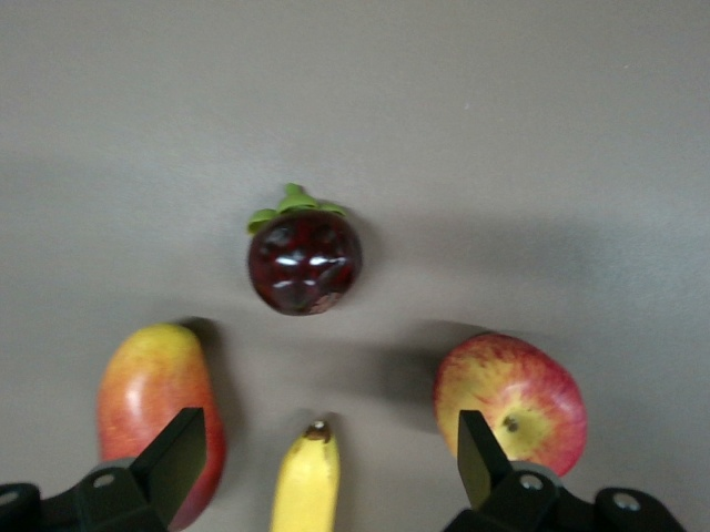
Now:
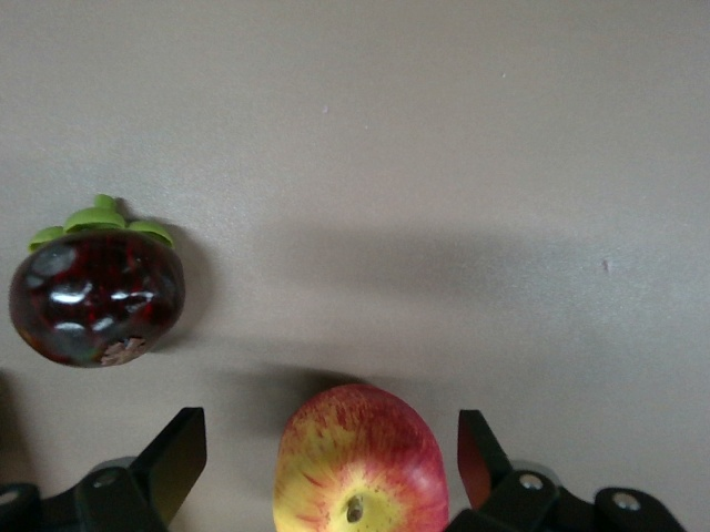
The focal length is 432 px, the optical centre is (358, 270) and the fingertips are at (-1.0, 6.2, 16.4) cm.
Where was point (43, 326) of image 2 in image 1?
[272, 283]
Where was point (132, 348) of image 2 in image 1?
[332, 300]
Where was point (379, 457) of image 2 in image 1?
[533, 383]
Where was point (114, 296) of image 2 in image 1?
[319, 261]
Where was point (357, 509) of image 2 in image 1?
[514, 423]
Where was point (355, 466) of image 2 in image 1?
[514, 389]
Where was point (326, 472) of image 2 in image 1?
[492, 393]
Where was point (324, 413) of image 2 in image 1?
[481, 352]
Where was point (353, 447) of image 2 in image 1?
[512, 375]
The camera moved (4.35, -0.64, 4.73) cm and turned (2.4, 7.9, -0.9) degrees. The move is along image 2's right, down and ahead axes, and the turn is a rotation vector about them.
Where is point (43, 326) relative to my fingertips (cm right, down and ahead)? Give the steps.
In image 1: (272, 283)
Lens distortion: small
With the camera's turn undone = (272, 283) rotated by (-2.4, -7.9, 0.9) degrees = (207, 300)
Parallax in x = 207 - 43 = 164 px
Pixels from centre = 207 - 358 = -151 px
Depth = (focal length * move right - pixels from centre * move ahead) / parallax = (432 * 4.35 - (-151) * 4.73) / 164 = (1879.2 - (-714.23)) / 164 = 2593.43 / 164 = 15.8 cm
Right of the camera ≈ -11.7 cm
Down from the camera ≈ 2.1 cm
Offset = (right, down, depth) - fingertips = (-11.7, 2.1, 15.8) - (-1.0, 6.2, 16.4) = (-10.7, -4.1, -0.6) cm
Is that point where the fingertips would close? no
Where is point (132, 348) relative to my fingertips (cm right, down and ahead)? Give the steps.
In image 1: (332, 300)
Lens distortion: small
With the camera's turn undone = (332, 300) rotated by (-2.4, -7.9, 0.9) degrees = (270, 318)
Parallax in x = 270 - 132 = 138 px
Pixels from centre = 270 - 358 = -88 px
Depth = (focal length * move right - pixels from centre * move ahead) / parallax = (432 * 4.35 - (-88) * 4.73) / 138 = (1879.2 - (-416.24)) / 138 = 2295.44 / 138 = 16.6 cm
Right of the camera = (x - centre x) * depth / focal length = (132 - 358) * 16.6 / 432 = -8.7 cm
Down from the camera = (y - centre y) * depth / focal length = (348 - 270) * 16.6 / 432 = 3.0 cm
Offset = (right, down, depth) - fingertips = (-8.7, 3.0, 16.6) - (-1.0, 6.2, 16.4) = (-7.7, -3.2, 0.2) cm
Is that point where the fingertips would close? no
